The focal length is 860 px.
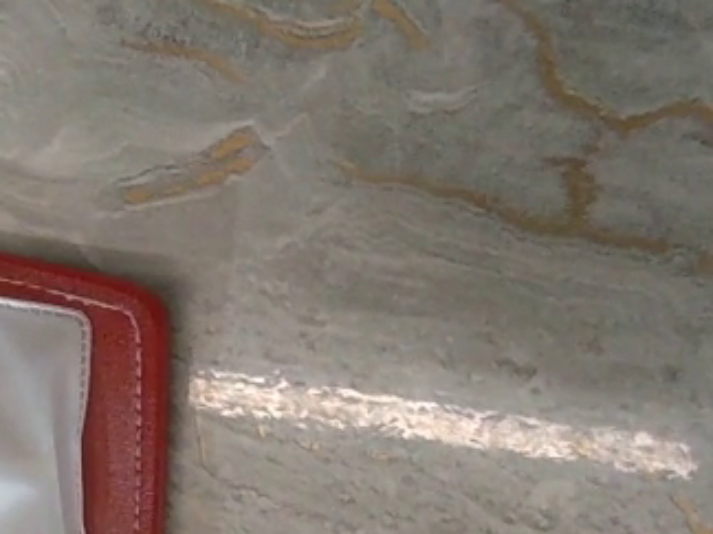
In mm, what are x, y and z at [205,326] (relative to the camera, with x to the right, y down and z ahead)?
(-23, 9, 131)

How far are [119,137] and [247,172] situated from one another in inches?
0.80

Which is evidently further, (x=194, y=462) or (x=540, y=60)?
(x=194, y=462)

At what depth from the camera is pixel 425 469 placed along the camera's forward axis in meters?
0.13

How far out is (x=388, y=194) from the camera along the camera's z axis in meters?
0.12

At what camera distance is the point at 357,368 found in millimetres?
128

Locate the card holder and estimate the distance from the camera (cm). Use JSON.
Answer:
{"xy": [126, 405], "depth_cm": 13.2}

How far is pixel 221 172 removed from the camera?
12.3cm

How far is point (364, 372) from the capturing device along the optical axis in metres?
0.13

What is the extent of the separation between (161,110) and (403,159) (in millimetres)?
35

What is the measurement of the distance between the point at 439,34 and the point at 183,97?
3.6 centimetres

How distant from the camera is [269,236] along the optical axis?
125 millimetres

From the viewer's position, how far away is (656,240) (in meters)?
0.11

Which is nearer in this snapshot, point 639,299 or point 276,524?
point 639,299

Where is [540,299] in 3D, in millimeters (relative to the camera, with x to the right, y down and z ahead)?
(24, 5, 119)

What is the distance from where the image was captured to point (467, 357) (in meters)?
0.12

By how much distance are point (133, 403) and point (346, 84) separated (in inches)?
2.32
